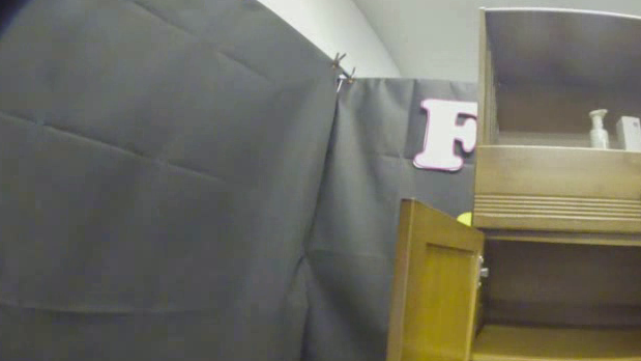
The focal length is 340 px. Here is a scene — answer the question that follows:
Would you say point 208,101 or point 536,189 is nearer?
point 536,189

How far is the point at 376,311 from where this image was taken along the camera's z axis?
861 mm

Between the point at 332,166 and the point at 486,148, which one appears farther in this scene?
the point at 332,166

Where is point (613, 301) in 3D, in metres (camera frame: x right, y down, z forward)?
(0.582, 0.274, 0.432)

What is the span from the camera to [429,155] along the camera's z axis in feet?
3.617

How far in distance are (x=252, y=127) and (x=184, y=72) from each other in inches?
11.87

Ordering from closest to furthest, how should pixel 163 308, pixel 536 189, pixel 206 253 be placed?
pixel 536 189
pixel 163 308
pixel 206 253

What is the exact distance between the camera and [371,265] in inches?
36.27

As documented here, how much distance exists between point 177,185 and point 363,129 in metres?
0.662

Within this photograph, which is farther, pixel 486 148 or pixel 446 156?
pixel 446 156

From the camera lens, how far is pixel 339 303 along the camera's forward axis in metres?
0.917

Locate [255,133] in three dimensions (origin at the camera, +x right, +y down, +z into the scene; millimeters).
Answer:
(-211, -168, 1029)

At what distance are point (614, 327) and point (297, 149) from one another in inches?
42.65

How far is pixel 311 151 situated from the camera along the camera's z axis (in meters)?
1.142

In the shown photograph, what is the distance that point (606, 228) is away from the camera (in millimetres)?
254

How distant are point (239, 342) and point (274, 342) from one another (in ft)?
0.471

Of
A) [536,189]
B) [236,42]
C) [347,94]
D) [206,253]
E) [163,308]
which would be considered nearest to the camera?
[536,189]

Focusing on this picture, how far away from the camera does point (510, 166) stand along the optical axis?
1.120 feet

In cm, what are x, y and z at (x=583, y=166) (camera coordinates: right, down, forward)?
(29.4, -2.9, 29.1)

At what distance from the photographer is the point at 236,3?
98.5 centimetres

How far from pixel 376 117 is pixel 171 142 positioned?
2.319 feet

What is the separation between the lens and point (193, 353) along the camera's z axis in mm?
697

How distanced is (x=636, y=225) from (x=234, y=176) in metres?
0.922
